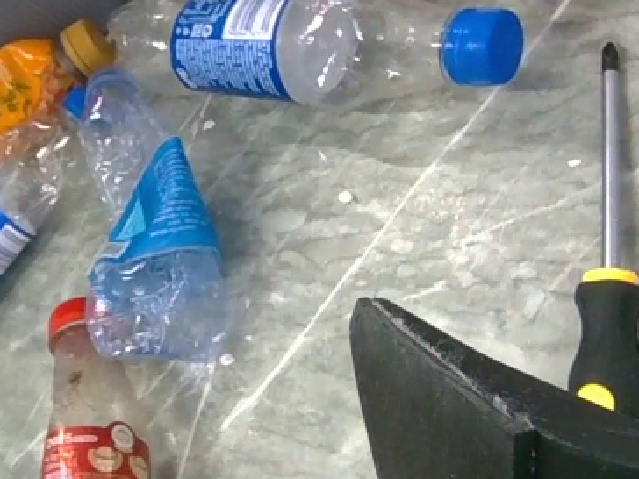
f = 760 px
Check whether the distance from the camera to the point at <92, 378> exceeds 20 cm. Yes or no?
Yes
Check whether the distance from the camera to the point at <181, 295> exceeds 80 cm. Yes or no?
No
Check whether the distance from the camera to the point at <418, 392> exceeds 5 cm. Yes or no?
Yes
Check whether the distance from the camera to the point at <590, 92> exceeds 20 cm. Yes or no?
Yes
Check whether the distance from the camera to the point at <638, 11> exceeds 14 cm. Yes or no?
Yes
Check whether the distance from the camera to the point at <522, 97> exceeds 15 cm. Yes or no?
Yes
